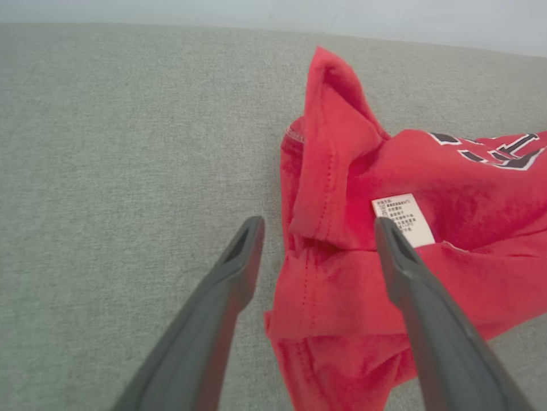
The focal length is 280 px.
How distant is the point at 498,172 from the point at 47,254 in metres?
0.262

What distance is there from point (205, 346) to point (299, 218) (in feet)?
0.230

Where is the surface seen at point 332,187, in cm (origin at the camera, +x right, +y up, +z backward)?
(2.6, 0.8, -11.9)

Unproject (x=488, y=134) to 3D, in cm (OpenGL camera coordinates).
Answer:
(20.7, 7.0, -24.1)

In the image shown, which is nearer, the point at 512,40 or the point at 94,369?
the point at 94,369

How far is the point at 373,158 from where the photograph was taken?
161mm

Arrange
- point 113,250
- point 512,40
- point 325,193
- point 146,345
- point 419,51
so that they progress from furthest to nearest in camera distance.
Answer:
point 512,40 > point 419,51 > point 113,250 > point 146,345 > point 325,193

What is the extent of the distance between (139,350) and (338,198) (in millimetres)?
124

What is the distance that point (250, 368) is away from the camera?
0.460 feet

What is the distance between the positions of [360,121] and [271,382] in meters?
0.140

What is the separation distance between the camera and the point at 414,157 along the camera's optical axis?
15.6 cm

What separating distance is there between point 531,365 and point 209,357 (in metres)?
0.213

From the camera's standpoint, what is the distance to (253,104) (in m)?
0.231

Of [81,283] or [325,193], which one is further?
[81,283]

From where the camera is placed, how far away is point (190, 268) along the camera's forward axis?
0.161 metres

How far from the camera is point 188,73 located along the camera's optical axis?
24.6cm

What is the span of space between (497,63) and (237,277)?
0.446 m

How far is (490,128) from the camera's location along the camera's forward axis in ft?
0.808

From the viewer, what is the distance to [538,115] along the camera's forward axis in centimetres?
27.1

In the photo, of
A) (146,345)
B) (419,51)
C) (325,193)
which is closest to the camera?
(325,193)

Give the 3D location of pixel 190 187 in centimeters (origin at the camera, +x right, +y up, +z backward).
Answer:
(-5.2, 1.1, -18.6)

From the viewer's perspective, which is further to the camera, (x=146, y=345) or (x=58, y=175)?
(x=58, y=175)

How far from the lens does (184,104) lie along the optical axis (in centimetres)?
22.5
